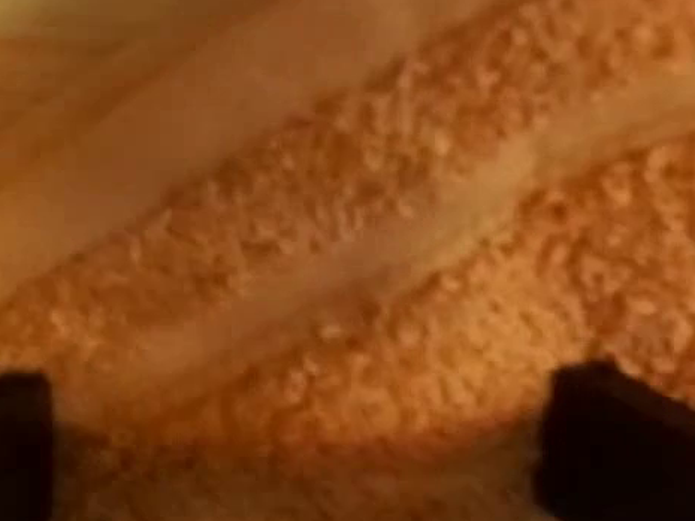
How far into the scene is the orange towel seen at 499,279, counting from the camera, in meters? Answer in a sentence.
The orange towel seen at 499,279 has a depth from the camera of 0.145 m.
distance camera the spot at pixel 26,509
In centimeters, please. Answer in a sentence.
From the viewpoint of this photo, the spot at pixel 26,509 is 12.7 cm away.
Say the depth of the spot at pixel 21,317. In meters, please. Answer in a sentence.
The distance from the camera to the spot at pixel 21,317 is 0.134 m.
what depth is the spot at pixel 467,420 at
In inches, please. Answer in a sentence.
The spot at pixel 467,420 appears at a camera distance of 5.8 in.
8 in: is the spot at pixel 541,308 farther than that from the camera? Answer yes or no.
no
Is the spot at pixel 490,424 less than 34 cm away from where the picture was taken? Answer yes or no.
yes
